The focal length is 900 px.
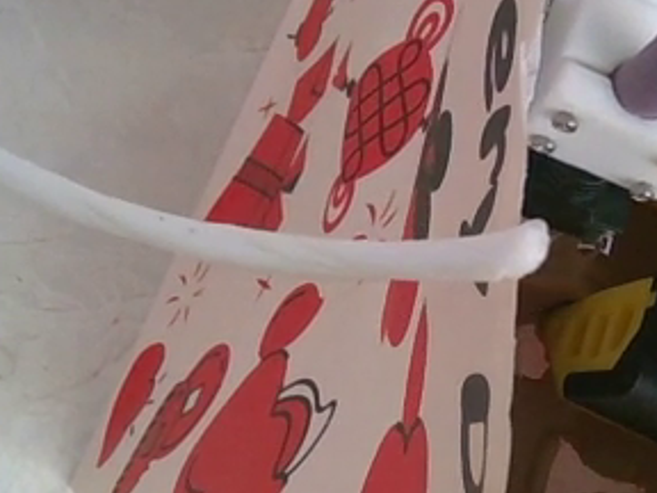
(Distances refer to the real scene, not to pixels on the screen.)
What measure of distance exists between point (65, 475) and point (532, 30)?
0.813ft

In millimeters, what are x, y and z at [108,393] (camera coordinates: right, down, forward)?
(-71, 48, 312)

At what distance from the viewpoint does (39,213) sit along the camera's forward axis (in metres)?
0.31

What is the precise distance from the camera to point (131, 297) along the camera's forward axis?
0.32 m

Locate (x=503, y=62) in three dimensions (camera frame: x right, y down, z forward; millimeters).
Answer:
(22, -23, 111)

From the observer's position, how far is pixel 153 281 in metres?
0.32

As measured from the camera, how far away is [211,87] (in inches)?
13.05

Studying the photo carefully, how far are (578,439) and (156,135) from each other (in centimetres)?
18.2

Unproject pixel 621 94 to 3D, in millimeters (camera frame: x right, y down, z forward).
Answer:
(39, -20, 114)

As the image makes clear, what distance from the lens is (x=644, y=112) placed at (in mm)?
113

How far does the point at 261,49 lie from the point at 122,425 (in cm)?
14.3

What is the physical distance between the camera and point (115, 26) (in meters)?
0.32

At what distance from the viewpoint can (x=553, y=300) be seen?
0.22 m

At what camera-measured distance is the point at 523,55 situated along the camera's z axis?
0.11 meters

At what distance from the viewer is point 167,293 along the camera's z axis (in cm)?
30.7
